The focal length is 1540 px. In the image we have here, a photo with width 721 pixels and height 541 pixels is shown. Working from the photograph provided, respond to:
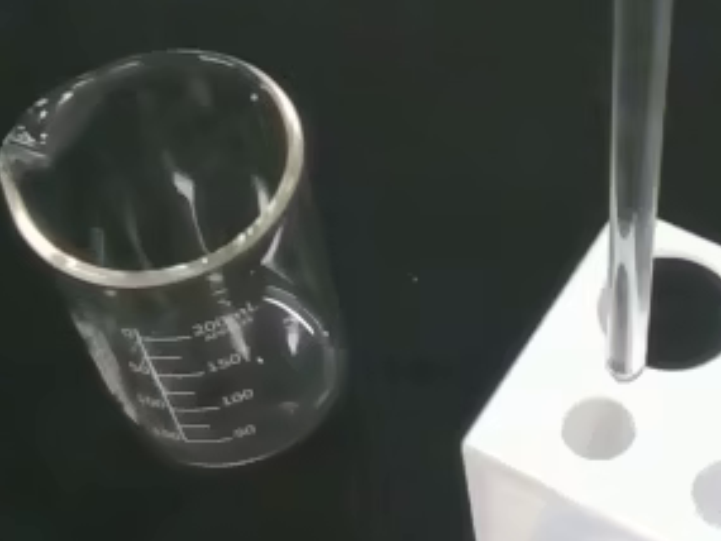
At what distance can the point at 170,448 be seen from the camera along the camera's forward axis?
425mm

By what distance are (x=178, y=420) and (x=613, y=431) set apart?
12.7 centimetres

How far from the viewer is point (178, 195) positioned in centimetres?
41.6

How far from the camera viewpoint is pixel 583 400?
1.071ft

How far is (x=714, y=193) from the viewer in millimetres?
459

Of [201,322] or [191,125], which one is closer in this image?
[201,322]

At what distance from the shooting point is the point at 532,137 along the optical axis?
0.479m

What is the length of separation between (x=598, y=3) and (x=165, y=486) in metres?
0.212

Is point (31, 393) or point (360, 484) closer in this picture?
point (360, 484)

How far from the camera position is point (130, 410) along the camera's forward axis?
1.364ft

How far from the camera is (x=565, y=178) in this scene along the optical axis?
469 mm

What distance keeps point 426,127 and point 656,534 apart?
8.16 inches

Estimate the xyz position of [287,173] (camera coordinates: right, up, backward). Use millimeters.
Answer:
(-17, 22, -358)

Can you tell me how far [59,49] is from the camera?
52.4cm

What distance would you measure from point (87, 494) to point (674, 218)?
0.602 feet

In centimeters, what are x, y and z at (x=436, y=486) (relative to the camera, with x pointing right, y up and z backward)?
(2.0, -5.8, -41.8)

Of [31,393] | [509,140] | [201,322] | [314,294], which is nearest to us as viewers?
[201,322]

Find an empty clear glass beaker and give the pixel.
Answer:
(180,259)
